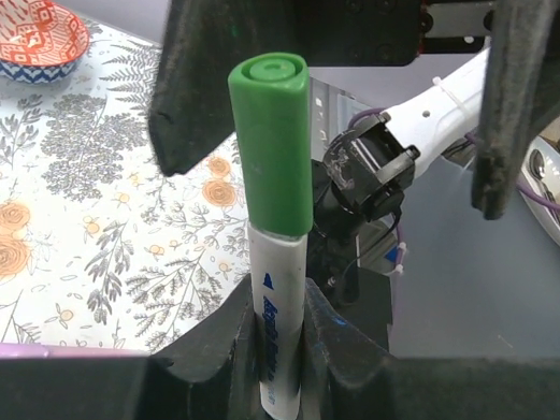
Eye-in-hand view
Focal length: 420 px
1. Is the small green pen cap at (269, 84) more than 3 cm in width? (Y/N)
N
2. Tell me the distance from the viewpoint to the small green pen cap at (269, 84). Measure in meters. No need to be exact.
0.06 m
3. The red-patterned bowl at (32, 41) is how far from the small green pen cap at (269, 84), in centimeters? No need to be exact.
53 cm
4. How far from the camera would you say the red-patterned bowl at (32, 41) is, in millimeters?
467 mm
